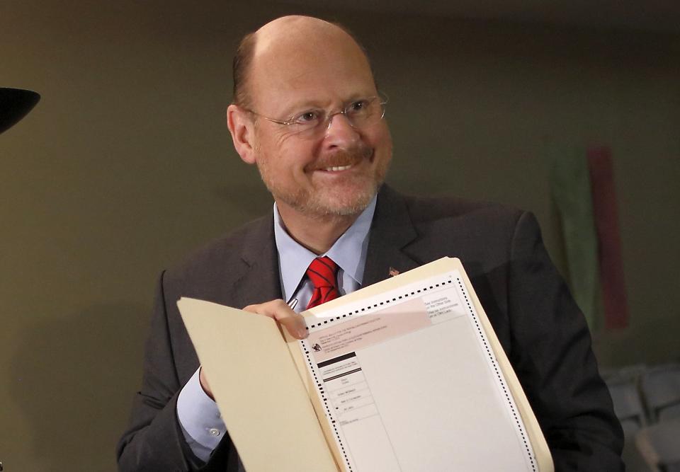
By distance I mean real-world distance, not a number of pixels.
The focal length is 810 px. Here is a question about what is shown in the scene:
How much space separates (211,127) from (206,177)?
160mm

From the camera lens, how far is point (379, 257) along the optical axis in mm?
1593

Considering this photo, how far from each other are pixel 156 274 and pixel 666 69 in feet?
6.00

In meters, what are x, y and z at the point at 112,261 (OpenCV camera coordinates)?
(-0.70, 0.08, 2.50)

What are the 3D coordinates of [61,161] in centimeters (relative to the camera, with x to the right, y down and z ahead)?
(-84, -22, 244)

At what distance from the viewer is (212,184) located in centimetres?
260

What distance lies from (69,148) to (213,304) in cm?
152

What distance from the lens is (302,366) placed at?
4.04 feet

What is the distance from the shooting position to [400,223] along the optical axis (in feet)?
5.38

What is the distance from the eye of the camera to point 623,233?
2.79 metres

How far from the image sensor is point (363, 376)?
4.05 feet

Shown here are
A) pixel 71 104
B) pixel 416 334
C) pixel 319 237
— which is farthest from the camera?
pixel 71 104

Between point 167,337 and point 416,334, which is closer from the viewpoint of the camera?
point 416,334

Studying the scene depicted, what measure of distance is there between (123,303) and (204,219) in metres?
0.36

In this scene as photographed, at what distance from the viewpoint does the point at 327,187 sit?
1.53 m

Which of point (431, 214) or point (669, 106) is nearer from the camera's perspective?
point (431, 214)

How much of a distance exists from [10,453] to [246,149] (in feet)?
4.25

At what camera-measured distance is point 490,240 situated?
5.16 ft

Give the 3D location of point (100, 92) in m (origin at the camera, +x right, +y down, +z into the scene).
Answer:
(-0.73, -0.44, 2.48)

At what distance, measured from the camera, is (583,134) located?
2789 millimetres

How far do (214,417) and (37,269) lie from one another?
48.8 inches

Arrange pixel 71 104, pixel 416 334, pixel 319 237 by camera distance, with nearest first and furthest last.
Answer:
pixel 416 334 → pixel 319 237 → pixel 71 104

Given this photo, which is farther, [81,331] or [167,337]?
[81,331]
